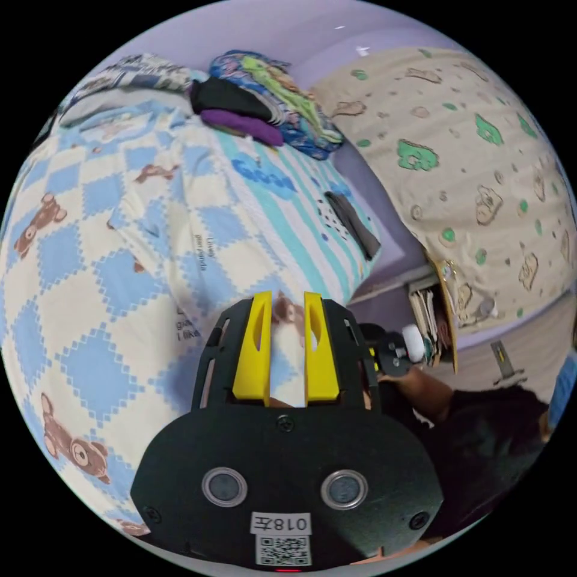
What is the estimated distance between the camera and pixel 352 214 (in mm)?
862

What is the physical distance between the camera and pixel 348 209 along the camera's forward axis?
0.854m

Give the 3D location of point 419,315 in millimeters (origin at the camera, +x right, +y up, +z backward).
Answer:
(792, -135, -856)

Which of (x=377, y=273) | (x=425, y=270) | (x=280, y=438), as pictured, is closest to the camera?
(x=280, y=438)

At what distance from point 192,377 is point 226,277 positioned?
141mm

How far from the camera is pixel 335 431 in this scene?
0.143 ft

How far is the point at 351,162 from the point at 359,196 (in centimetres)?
28.0

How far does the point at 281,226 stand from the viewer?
0.410 metres

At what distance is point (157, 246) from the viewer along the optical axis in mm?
186

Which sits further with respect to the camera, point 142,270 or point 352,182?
point 352,182

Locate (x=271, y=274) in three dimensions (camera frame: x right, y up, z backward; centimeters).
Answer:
(-3.2, 3.2, -28.2)

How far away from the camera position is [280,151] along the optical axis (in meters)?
0.624

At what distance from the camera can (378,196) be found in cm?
104.5

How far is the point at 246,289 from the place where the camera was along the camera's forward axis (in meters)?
0.246

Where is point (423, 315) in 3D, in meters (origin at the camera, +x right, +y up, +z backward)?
(0.820, -0.136, -0.845)

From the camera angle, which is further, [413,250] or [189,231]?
[413,250]

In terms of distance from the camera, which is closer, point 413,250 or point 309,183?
point 309,183

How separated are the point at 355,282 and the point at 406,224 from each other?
0.770m

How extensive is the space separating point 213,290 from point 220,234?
0.313 feet

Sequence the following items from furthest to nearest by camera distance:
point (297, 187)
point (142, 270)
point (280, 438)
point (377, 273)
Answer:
point (377, 273), point (297, 187), point (142, 270), point (280, 438)

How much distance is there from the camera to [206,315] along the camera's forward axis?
200 millimetres

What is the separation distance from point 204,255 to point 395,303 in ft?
3.935

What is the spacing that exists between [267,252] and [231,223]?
0.082m
